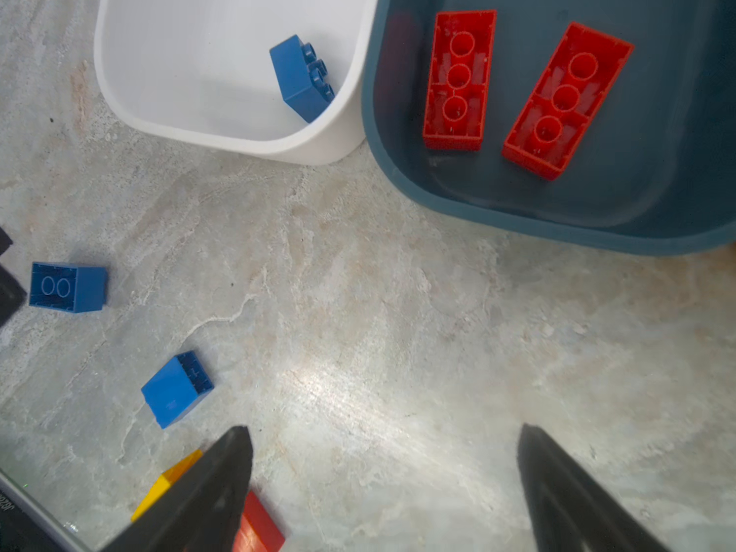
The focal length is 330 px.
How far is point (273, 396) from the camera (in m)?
0.226
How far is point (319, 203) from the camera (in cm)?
22.2
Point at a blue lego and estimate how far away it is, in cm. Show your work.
Position in the image: (69, 287)
Opposite edges: (31, 284), (105, 291)
Apparent size = sqrt((105 - 31)^2 + (291 - 284)^2) = 74 px
Physical size ≈ 5.4 cm
Depth = focal length * physical size / apparent size = 330 * 5.4 / 74 = 24.1 cm
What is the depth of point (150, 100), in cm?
20.5
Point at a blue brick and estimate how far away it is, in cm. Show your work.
Position in the image: (177, 388)
Opposite edges: (160, 369), (192, 406)
Apparent size = sqrt((192 - 160)^2 + (406 - 369)^2) = 49 px
Physical size ≈ 3.4 cm
Depth = focal length * physical size / apparent size = 330 * 3.4 / 49 = 22.9 cm
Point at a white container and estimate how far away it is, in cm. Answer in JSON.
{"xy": [194, 19], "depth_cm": 23.4}
